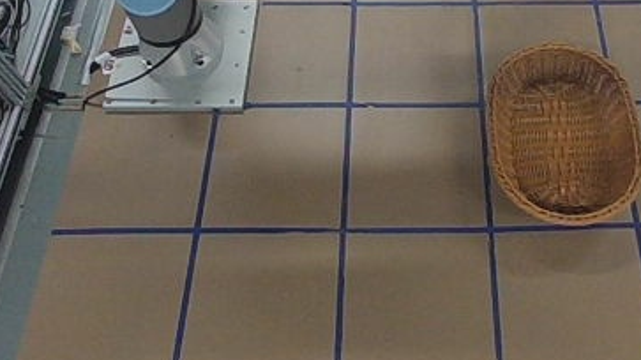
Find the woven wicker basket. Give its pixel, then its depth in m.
(567, 120), 1.142 m
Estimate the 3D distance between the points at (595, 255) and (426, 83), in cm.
42.7
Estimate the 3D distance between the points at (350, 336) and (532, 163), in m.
0.413
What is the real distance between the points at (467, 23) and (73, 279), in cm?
82.0
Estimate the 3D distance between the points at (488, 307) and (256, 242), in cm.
38.3
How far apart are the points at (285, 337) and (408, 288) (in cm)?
20.0
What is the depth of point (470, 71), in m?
1.218
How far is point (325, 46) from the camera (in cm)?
125.3
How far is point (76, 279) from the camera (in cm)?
102.6
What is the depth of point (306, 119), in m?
1.170
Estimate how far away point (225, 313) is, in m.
1.000
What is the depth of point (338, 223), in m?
1.069
